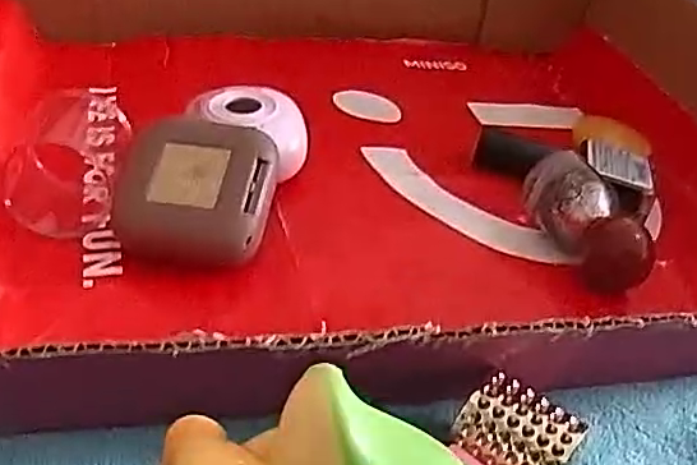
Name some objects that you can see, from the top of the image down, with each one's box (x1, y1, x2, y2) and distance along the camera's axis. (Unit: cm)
1. pink round object: [190, 86, 309, 184]; 27.7 cm
2. brown plastic case: [112, 116, 278, 267]; 23.7 cm
3. dark red ball: [580, 215, 655, 295]; 26.1 cm

